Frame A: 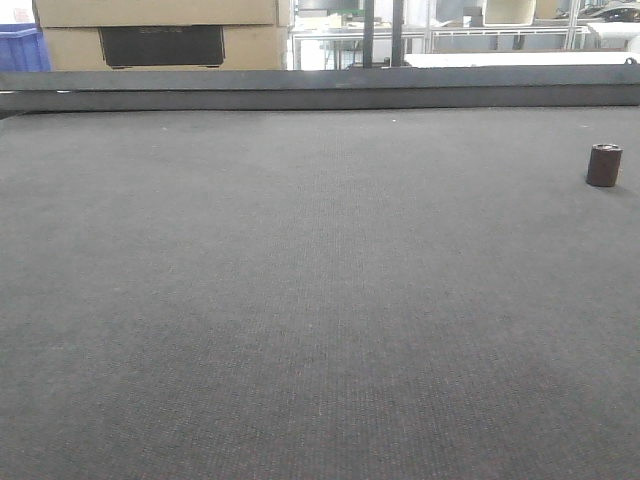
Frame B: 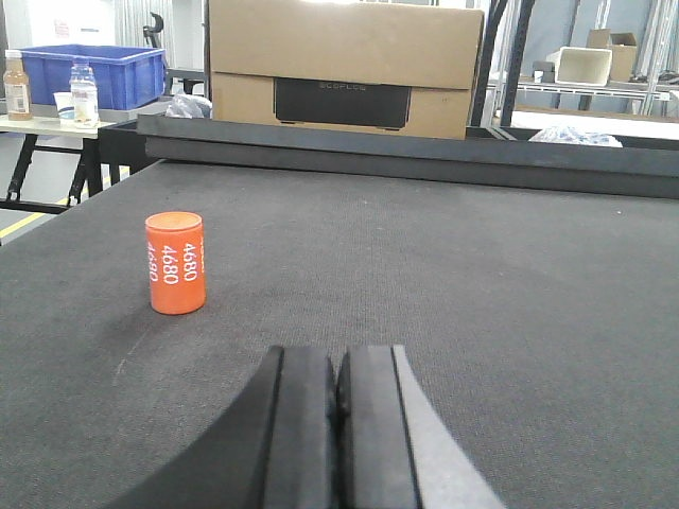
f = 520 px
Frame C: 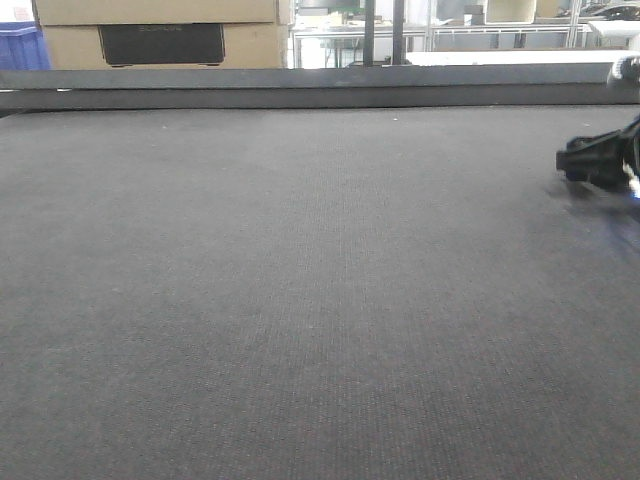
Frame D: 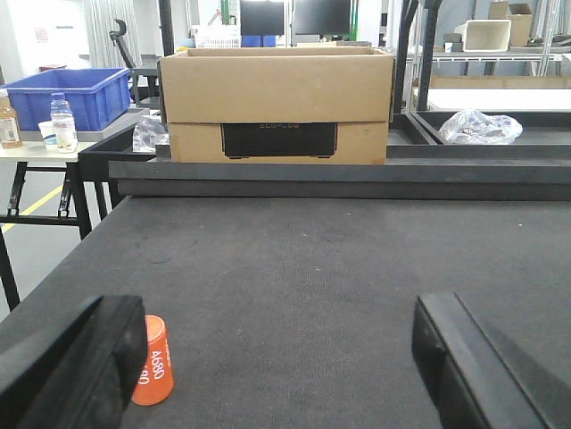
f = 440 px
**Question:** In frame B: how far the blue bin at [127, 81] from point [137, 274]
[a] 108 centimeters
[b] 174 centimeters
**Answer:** [a] 108 centimeters

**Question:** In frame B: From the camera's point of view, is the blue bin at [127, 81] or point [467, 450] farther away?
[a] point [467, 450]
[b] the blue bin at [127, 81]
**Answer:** [b] the blue bin at [127, 81]

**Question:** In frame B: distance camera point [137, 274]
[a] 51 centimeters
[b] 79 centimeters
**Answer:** [a] 51 centimeters

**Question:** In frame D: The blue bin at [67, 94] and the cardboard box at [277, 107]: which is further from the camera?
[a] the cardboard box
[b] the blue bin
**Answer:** [b] the blue bin

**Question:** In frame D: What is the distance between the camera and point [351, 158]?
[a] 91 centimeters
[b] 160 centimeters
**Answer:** [a] 91 centimeters

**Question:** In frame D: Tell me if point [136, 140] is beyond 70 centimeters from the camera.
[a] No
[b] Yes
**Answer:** [b] Yes

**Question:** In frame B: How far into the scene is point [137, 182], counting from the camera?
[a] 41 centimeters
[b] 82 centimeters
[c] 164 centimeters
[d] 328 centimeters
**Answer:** [b] 82 centimeters

